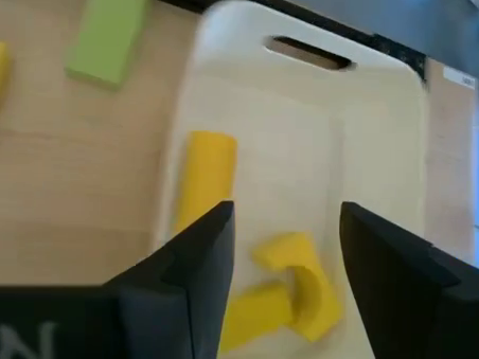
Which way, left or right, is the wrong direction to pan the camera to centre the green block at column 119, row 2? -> Right
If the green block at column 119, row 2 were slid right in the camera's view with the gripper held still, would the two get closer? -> Yes
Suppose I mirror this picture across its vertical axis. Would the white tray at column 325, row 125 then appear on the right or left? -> Left
